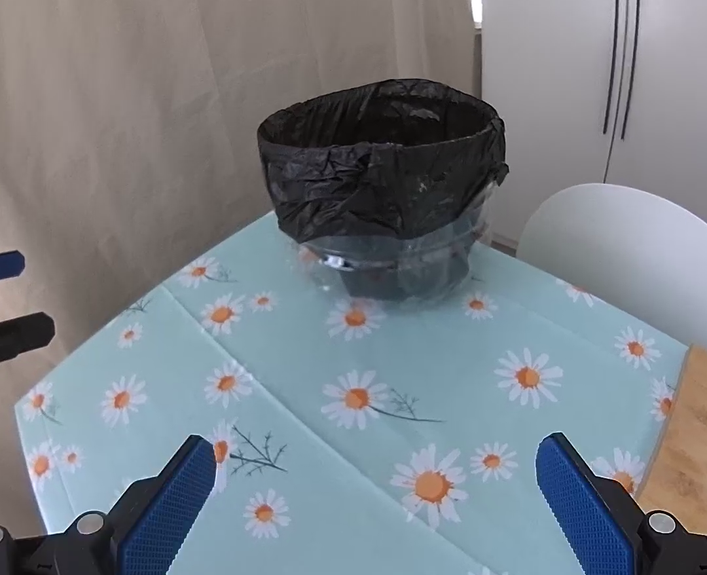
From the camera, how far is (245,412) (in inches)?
13.85

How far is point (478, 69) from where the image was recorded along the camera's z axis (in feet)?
4.133

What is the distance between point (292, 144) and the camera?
0.439 m

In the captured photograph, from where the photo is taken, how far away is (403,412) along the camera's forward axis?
0.331 m

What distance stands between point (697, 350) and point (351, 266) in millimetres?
370

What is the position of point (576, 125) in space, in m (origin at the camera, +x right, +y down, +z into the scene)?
(0.729, -0.560, 1.118)

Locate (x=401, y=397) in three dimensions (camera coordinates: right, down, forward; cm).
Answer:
(4.2, 9.6, 34.3)

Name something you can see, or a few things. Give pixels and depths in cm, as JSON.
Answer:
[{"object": "white chair", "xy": [647, 264], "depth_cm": 43.4}]

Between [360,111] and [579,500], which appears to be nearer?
[579,500]

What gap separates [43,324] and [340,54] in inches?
34.57

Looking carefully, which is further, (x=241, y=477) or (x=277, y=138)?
(x=277, y=138)

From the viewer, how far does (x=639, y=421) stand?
279 millimetres

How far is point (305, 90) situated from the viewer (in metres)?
0.811

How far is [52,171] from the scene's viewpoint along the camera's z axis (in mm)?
491

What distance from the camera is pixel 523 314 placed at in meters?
0.394

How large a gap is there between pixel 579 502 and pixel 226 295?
1.513 feet

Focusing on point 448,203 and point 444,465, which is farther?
point 448,203

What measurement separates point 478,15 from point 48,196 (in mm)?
1367
